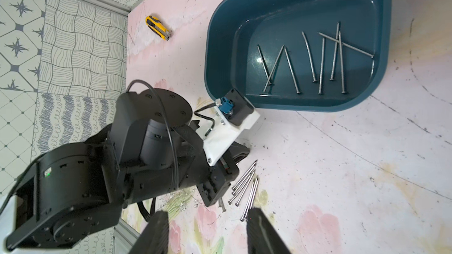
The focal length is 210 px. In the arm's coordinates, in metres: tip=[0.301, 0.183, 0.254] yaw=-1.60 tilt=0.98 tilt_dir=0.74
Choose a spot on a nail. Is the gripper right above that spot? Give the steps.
Nail: at (301, 31)
Where the gripper would land: (345, 172)
Gap right in the picture ≈ -0.035 m
Gap up in the picture ≈ 0.186 m
Picture right, in the arm's axes = (cos(yaw), sin(yaw)) = (cos(-1.60), sin(-1.60)) = (-0.029, -1.000)
Picture up, in the arm's axes = (-sin(yaw), cos(yaw)) = (1.000, -0.029)
Move = gap right · picture right + gap up · picture up = -0.035 · (-0.029, -1.000) + 0.186 · (1.000, -0.029) = (0.187, 0.030) m
New position = tip + move = (0.301, 0.183) + (0.187, 0.030) = (0.488, 0.213) m
Length of the move = √(0.187² + 0.030²) = 0.189 m
Lined up (within 0.02 m)? 0.189 ≥ 0.02, so no
